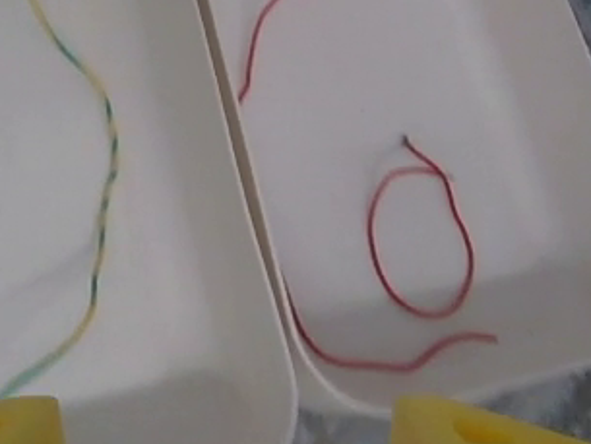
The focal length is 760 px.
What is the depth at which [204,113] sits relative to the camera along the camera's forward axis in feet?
1.245

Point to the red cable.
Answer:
(374, 235)

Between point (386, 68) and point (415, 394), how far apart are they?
0.217 m

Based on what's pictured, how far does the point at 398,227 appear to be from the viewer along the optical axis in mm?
480

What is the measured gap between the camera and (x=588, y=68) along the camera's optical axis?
48.7cm

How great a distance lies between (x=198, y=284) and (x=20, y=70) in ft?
0.507

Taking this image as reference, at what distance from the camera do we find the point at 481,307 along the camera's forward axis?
0.487 m

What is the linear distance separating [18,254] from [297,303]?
155 millimetres

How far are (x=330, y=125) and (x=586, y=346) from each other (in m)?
0.195

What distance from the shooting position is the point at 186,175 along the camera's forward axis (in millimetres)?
407

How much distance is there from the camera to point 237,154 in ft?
1.205

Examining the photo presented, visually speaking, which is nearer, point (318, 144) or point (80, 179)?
point (80, 179)

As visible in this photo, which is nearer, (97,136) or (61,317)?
(61,317)

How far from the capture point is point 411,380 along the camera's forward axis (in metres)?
0.442

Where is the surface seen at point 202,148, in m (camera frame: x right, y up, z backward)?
(-0.048, 0.038, -0.386)

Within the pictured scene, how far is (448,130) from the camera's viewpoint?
1.716 feet

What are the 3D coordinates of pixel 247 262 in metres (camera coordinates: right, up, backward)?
(-0.023, -0.018, -0.356)
